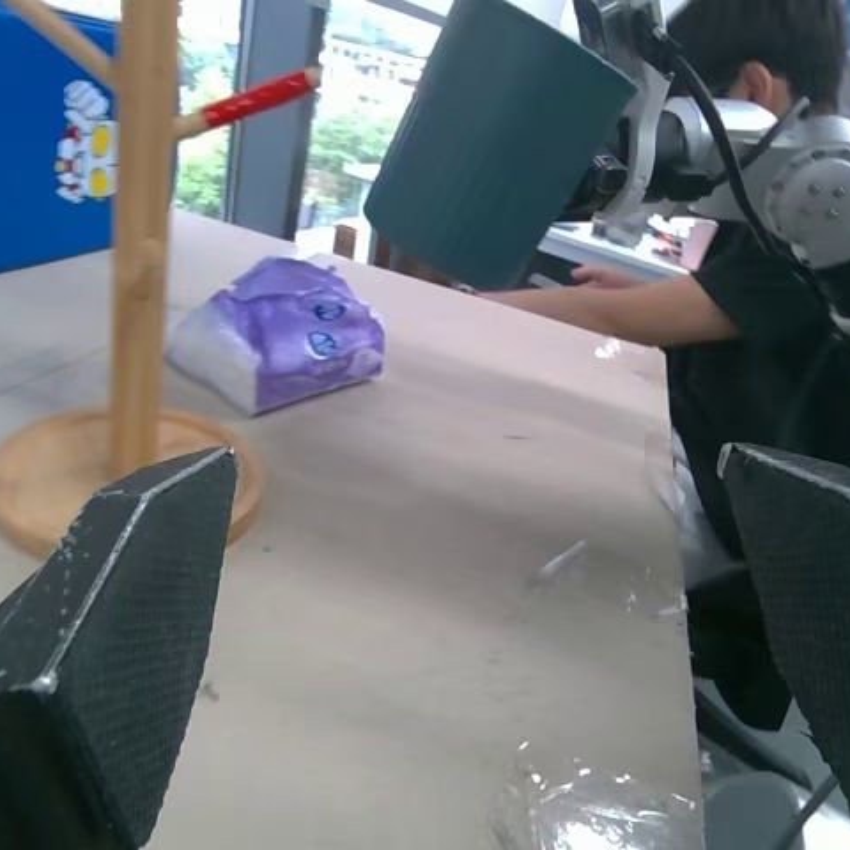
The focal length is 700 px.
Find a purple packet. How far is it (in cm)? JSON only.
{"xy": [278, 330], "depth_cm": 41.9}
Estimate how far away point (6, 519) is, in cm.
27.7
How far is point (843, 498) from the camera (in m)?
0.072
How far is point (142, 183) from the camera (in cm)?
24.8
